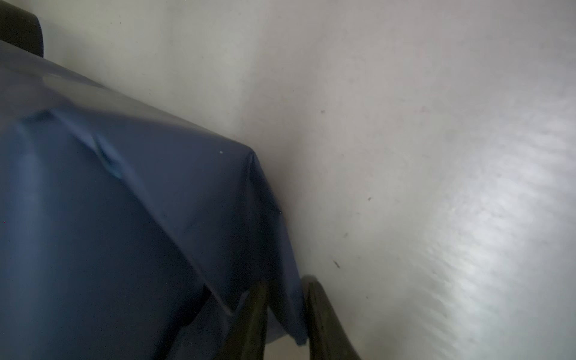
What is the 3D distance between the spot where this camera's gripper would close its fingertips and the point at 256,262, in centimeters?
2.1

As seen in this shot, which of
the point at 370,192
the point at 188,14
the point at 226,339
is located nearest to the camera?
the point at 226,339

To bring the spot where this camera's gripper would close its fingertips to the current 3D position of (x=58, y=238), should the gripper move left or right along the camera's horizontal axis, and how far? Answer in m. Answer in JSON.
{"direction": "left", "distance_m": 0.065}

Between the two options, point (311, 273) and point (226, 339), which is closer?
point (226, 339)

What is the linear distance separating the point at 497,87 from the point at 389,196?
0.049 m

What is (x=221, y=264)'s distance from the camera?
88 mm

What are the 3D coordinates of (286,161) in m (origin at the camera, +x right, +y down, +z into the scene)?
(-0.001, -0.009, 0.104)

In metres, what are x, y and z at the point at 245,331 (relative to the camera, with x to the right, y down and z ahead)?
(-0.014, 0.046, 0.065)

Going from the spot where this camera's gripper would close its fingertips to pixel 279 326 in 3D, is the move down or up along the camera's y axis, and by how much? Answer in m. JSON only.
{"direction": "down", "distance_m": 0.021}

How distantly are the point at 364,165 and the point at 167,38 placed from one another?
15.4cm

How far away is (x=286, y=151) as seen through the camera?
0.103 meters

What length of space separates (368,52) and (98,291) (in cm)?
13.1

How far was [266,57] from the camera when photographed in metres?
0.106

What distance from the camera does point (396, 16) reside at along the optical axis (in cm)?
8.1

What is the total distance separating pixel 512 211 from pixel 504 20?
0.061 metres

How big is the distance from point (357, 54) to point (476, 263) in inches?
3.53

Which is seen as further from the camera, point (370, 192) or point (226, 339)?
point (370, 192)

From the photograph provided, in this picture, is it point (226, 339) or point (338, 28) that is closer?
point (226, 339)

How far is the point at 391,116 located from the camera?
0.271 ft

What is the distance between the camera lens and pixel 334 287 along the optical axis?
9.6cm

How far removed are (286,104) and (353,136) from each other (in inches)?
1.45

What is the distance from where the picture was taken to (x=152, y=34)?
0.146m

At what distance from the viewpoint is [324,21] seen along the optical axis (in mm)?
93

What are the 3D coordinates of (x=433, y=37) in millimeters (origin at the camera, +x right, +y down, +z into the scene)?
(55, -50, 76)

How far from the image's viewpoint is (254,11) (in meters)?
0.109

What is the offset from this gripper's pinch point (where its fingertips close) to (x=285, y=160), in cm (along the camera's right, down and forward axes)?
(0.0, -6.0, 0.9)

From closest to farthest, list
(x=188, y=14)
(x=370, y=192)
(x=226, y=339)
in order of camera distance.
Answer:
(x=226, y=339) → (x=370, y=192) → (x=188, y=14)
